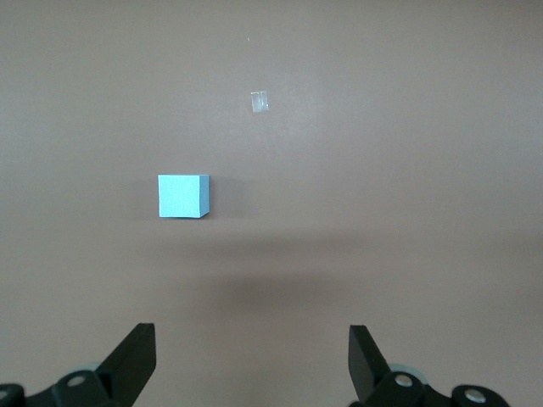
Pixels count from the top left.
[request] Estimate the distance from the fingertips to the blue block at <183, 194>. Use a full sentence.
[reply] The straight-line distance between the gripper tips and the blue block at <183, 194> is 32.7 centimeters.
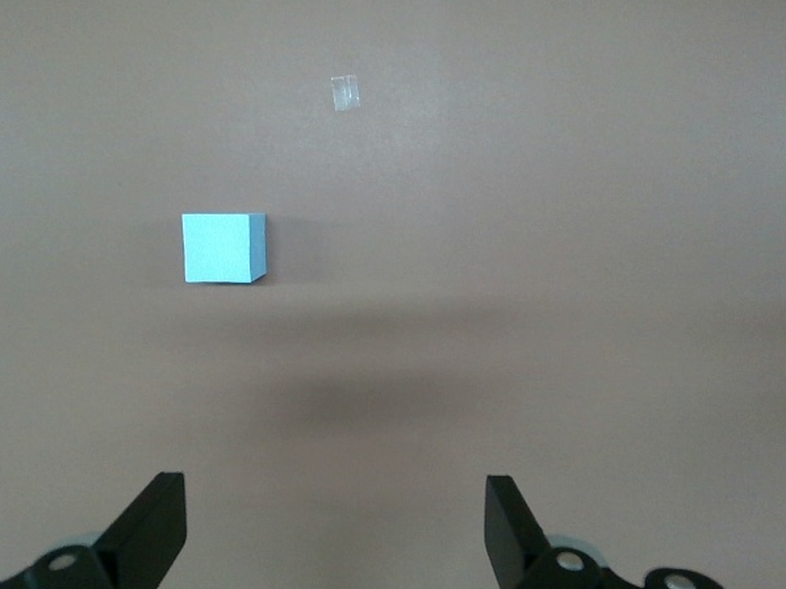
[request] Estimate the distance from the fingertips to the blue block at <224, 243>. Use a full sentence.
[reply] The straight-line distance between the gripper tips and the blue block at <224, 243> is 31.7 centimeters.
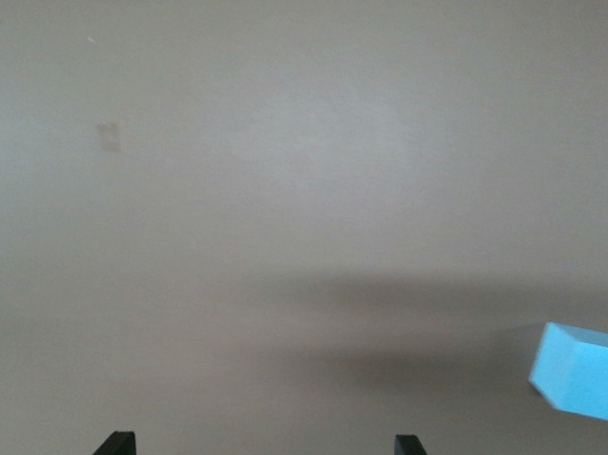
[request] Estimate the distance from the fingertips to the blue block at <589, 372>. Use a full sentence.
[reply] The straight-line distance between the gripper tips and the blue block at <589, 372> is 31.0 centimeters.
